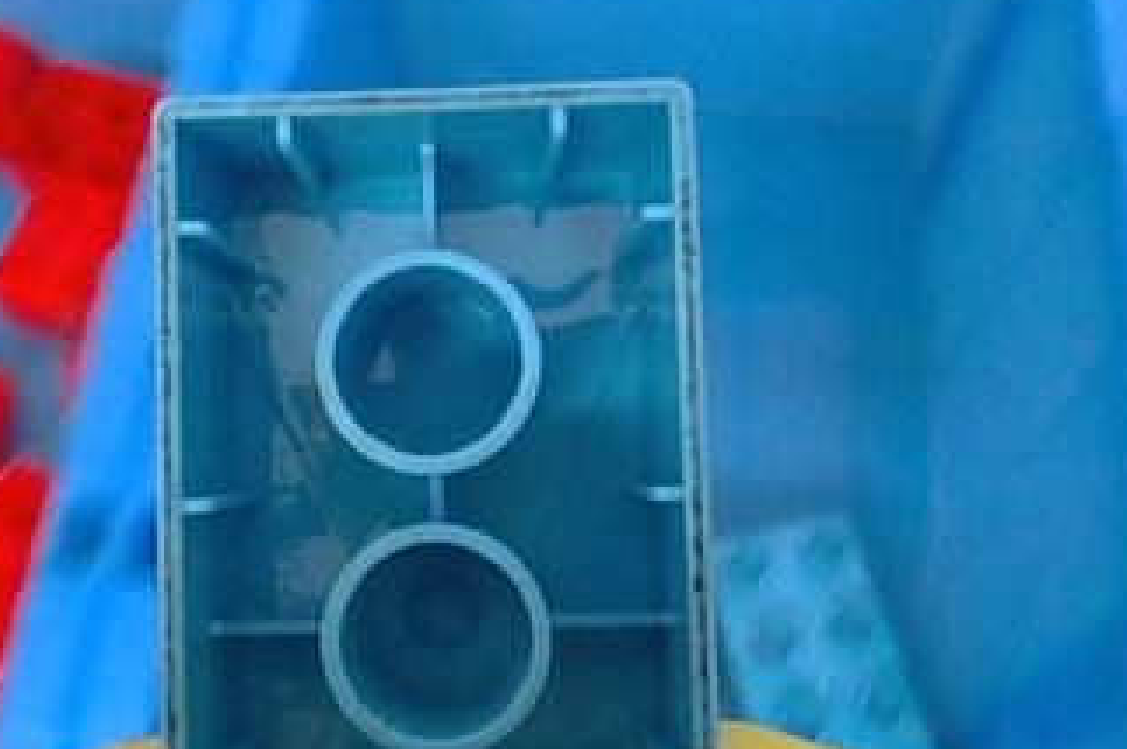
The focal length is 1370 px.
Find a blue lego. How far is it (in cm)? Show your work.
Position in the image: (442, 705)
Edges: (168, 614), (707, 602)
Span in pixels = √((707 − 168)² + (614 − 602)²) = 539 px
True span ≈ 3.0 cm
Depth = focal length × true span / span in pixels = 1370 × 3.0 / 539 = 7.6 cm
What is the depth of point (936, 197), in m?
0.321
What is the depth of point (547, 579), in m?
0.081
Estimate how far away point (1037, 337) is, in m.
0.241
